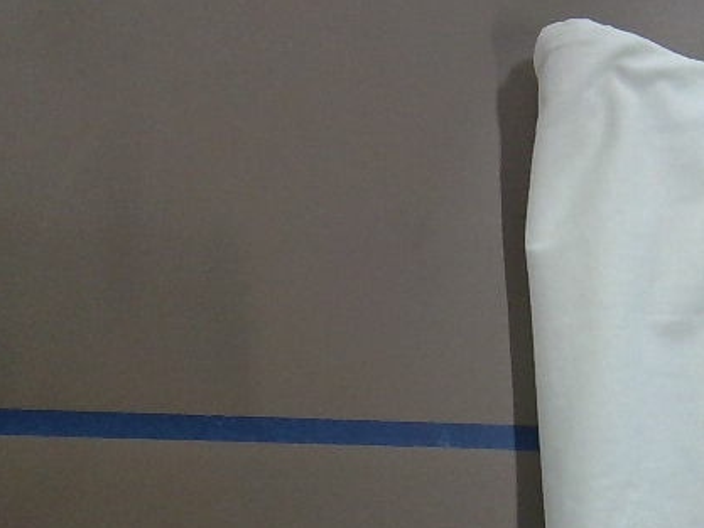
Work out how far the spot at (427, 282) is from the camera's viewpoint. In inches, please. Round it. 13 inches
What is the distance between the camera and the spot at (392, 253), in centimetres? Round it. 34 centimetres
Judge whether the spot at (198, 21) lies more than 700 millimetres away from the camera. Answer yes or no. no
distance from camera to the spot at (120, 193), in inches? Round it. 13 inches
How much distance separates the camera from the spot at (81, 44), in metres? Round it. 0.35 metres
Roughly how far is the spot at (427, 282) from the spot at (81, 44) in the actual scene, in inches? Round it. 7 inches
